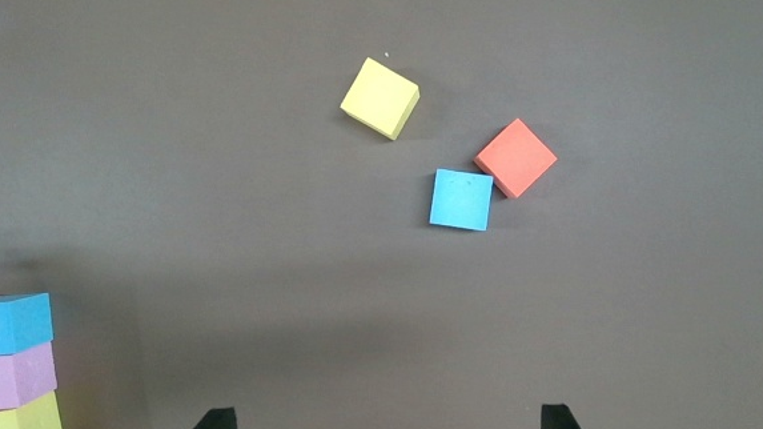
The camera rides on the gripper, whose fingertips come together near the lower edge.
Does the direction the gripper faces take it within 48 mm of the light blue block at (461, 192)? Answer: no
The yellow cube at (381, 99) left of the gripper? Answer: yes
From the fingertips, how far forward (along the gripper axis) is the yellow cube at (381, 99)? Give it in millimeters. Answer: 397 mm
State the distance between the gripper fingertips and the orange cube at (517, 157). Give it in millimeters. Answer: 416 mm
As seen by the hand camera, should the hand move up or down to line up on the yellow cube at (381, 99)? Answer: up
